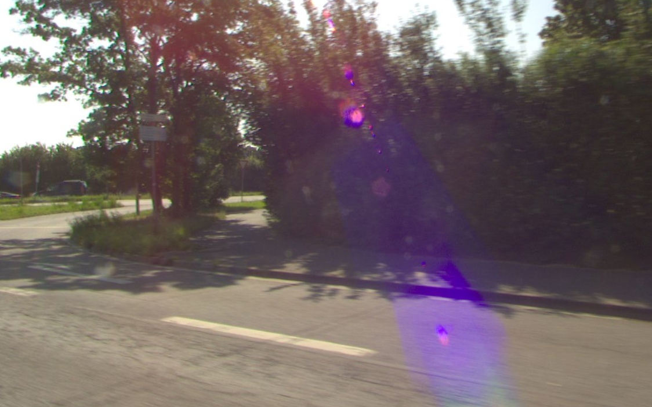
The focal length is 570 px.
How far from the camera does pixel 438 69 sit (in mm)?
11343

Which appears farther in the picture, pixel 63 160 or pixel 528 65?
pixel 63 160

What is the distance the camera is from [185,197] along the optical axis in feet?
85.7

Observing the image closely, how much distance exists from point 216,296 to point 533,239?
19.2ft

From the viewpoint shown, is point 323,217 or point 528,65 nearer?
point 528,65

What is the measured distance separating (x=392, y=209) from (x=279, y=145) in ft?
18.3

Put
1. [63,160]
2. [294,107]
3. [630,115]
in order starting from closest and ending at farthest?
[630,115], [294,107], [63,160]

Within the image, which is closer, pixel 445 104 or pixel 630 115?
pixel 630 115

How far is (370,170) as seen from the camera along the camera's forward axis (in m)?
12.4

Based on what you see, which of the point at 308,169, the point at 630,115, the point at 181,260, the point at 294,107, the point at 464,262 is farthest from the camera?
the point at 308,169

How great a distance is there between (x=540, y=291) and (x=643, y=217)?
2.51 m

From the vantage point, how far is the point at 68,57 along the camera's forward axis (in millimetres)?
24878

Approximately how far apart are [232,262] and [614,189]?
7318 mm

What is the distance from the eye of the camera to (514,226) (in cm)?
1062

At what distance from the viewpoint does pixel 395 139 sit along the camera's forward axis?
40.4 feet

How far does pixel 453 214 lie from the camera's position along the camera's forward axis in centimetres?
1080

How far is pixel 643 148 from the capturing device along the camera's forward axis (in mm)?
8889

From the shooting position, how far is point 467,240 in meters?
10.9

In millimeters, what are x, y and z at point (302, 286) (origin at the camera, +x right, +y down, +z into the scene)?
(-366, 1325, 9692)

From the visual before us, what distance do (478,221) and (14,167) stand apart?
59827 millimetres

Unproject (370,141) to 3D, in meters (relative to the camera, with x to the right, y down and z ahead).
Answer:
(1.00, -1.31, 12.39)

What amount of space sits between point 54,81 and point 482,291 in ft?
69.8

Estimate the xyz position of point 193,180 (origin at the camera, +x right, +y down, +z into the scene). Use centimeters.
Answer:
(-574, -100, 2585)
